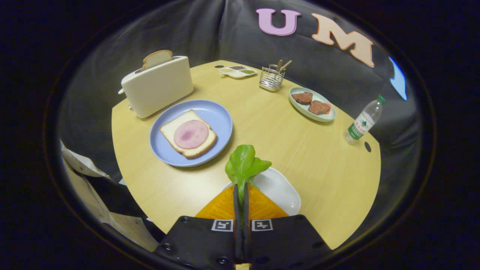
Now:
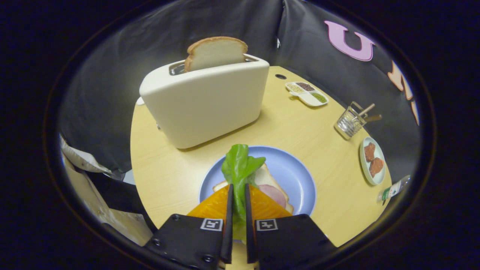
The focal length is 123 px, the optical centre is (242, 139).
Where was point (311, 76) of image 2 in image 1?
[248, 61]
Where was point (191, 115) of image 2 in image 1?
[148, 91]
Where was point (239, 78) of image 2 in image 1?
[168, 67]
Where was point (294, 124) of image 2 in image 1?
[221, 90]
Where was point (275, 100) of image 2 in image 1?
[208, 81]
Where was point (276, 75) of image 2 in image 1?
[215, 66]
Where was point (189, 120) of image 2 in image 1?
[147, 94]
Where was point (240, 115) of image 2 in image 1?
[176, 89]
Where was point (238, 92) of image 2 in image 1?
[170, 75]
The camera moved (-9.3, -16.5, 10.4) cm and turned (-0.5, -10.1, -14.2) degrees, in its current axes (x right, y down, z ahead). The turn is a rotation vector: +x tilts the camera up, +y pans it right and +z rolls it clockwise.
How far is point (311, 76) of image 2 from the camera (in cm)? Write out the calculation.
Match in image 1: (248, 61)
Lens distortion: too large to triangulate
Estimated depth ≈ 56.0 cm
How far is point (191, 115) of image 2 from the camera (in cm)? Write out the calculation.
Match in image 1: (148, 91)
Lens distortion: too large to triangulate
Estimated depth ≈ 17.0 cm
